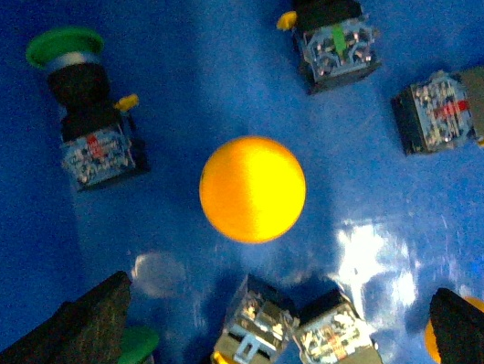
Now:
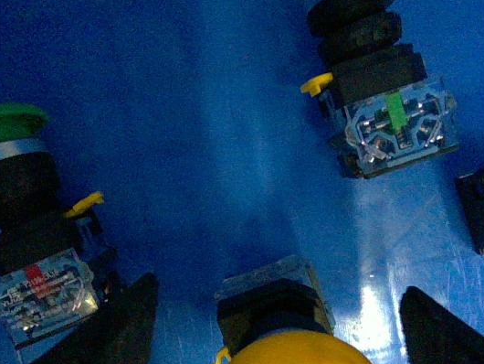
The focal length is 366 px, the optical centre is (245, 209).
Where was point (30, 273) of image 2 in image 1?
[89, 140]
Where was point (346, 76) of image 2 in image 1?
[305, 13]
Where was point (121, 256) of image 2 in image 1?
[148, 147]
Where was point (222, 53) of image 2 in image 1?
[225, 4]
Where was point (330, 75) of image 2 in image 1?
[295, 13]
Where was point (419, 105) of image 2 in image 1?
[355, 36]
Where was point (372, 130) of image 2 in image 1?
[322, 52]
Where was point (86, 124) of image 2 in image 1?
[126, 53]
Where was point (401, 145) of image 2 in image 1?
[341, 62]
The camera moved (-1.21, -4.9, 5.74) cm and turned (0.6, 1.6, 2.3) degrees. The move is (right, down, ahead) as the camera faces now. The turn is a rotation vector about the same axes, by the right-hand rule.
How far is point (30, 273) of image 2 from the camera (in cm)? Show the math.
Same point in image 1: (89, 140)
Lens distortion: small
Corrected for the turn = (89, 140) rotated by (-0.6, -1.6, -2.3) degrees = (74, 150)
Parallax in y = 150 - 273 = -123 px
Pixels from centre = 150 - 209 = -59 px
Depth = (focal length * move down - pixels from centre * move ahead) / parallax = (366 * (-4.9) - (-59) * 5.74) / (-123) = (-1793.4 - (-338.66)) / (-123) = -1454.74 / (-123) = 11.8 cm
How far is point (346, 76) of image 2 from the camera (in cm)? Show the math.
Same point in image 1: (305, 13)
Lens distortion: small
Corrected for the turn = (305, 13) rotated by (-0.6, -1.6, -2.3) degrees = (287, 17)
Parallax in x = 287 - 346 = -59 px
Pixels from centre = 287 - 245 = 42 px
Depth = (focal length * move right - pixels from centre * move ahead) / parallax = (366 * (-1.21) - 42 * 5.74) / (-59) = (-442.86 - 241.08) / (-59) = -683.94 / (-59) = 11.6 cm
